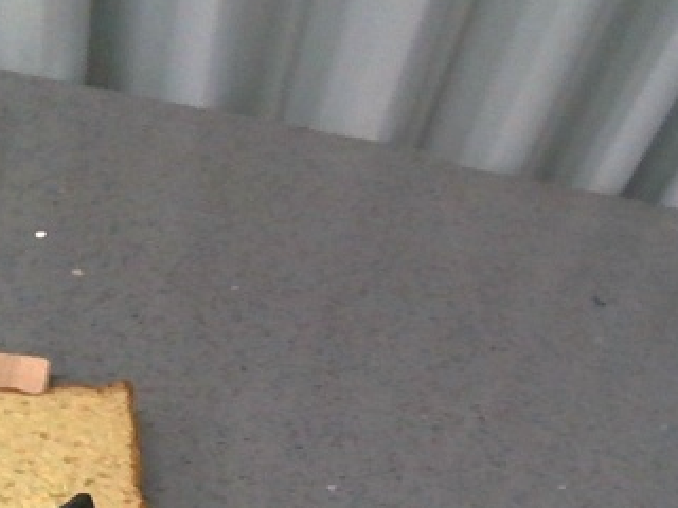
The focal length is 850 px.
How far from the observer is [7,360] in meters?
0.401

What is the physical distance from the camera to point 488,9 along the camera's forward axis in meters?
0.681

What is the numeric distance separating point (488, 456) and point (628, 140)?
38.0cm

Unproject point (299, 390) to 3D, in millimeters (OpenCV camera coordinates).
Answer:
(-21, 74, 454)

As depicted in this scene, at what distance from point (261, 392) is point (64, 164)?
0.734 ft

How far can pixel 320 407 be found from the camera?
17.65 inches

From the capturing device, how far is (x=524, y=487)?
44.1 centimetres

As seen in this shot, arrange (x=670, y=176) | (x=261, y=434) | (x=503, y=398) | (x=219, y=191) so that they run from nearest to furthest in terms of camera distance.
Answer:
(x=261, y=434) < (x=503, y=398) < (x=219, y=191) < (x=670, y=176)

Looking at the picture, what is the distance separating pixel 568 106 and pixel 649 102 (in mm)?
66

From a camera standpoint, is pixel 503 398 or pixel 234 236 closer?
pixel 503 398

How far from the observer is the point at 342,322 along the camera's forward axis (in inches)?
19.98

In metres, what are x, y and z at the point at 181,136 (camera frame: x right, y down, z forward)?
(-0.115, -0.085, 0.631)

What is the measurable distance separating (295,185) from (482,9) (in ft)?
0.702

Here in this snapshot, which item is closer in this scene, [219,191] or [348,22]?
[219,191]

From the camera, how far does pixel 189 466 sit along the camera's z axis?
396mm

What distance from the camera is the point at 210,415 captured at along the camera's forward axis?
0.424 m

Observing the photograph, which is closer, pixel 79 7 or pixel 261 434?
pixel 261 434

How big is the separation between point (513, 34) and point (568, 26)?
4.4 centimetres

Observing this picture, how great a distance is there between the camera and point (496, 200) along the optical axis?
2.224 feet

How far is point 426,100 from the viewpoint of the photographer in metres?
0.722

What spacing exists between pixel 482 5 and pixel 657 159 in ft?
0.719

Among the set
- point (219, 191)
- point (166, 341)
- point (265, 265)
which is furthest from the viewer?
point (219, 191)

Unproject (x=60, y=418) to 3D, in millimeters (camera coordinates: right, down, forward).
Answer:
(-120, 71, 363)
